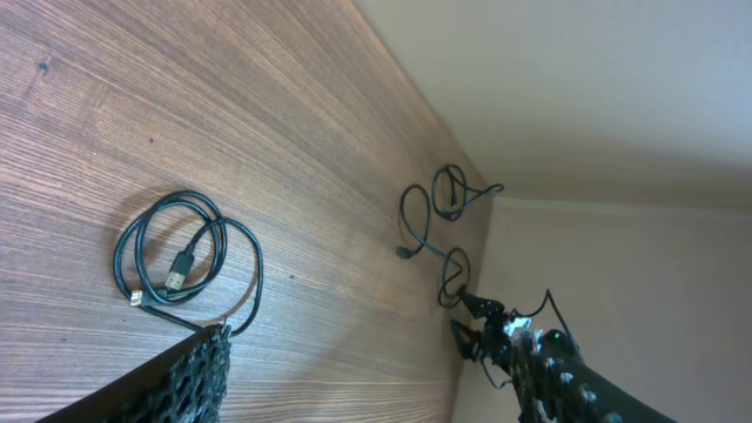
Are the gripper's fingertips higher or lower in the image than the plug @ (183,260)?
Lower
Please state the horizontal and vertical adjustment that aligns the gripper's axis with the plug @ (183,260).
169mm left and 112mm down
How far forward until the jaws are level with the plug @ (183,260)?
Roughly 209mm
